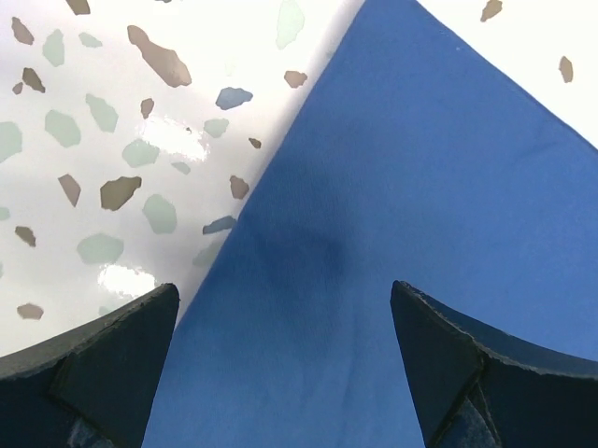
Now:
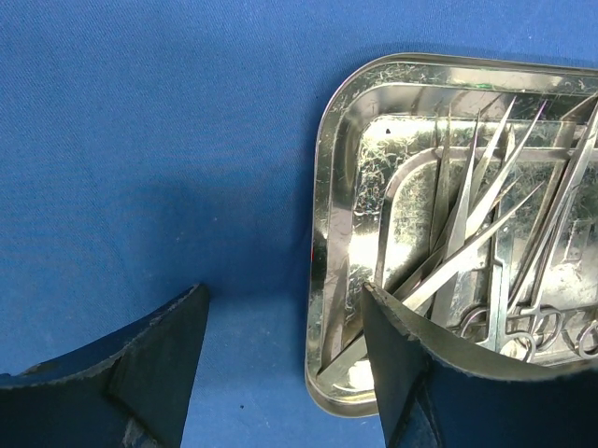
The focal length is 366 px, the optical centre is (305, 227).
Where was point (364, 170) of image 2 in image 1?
out of view
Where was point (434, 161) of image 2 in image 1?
out of view
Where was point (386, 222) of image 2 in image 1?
out of view
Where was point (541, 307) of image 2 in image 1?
out of view
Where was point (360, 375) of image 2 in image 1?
out of view
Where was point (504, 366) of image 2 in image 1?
on the gripper
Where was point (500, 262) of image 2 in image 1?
out of view
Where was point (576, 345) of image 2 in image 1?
out of view
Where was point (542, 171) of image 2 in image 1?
out of view
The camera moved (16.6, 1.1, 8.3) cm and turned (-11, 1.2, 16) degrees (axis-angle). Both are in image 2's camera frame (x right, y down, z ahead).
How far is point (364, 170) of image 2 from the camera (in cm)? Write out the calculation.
Match in image 1: out of view, so can't triangulate
Estimated depth ≈ 14.8 cm
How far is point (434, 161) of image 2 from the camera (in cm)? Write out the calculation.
Match in image 1: out of view, so can't triangulate
Estimated depth ≈ 15.5 cm
